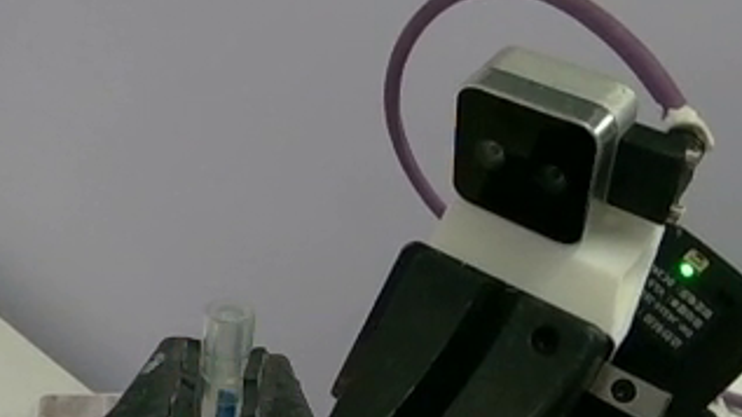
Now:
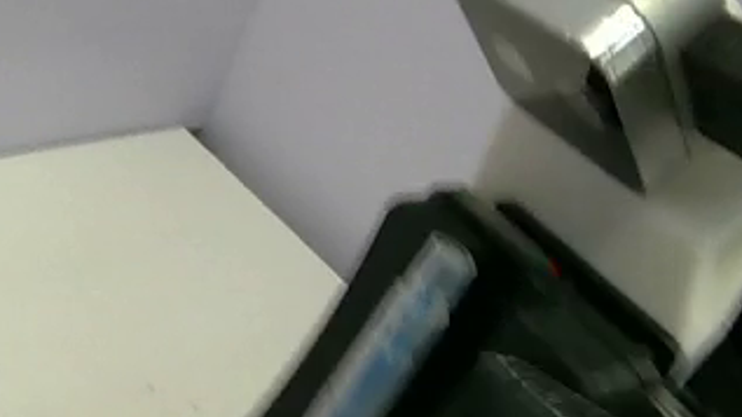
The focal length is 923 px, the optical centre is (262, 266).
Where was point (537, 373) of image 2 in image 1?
on the gripper
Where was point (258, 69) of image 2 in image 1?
out of view
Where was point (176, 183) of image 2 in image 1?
out of view
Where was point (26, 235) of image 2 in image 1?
out of view
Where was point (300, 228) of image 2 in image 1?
out of view
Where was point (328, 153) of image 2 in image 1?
out of view
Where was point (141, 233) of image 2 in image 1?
out of view
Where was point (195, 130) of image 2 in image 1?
out of view
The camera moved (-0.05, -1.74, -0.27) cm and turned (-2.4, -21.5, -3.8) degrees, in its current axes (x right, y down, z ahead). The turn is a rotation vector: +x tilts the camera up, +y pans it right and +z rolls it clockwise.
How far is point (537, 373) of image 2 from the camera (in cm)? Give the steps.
In image 1: it moves with the camera, so can't triangulate
Depth ≈ 13.2 cm
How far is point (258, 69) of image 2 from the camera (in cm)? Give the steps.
In image 1: out of view, so can't triangulate
Depth ≈ 102.2 cm
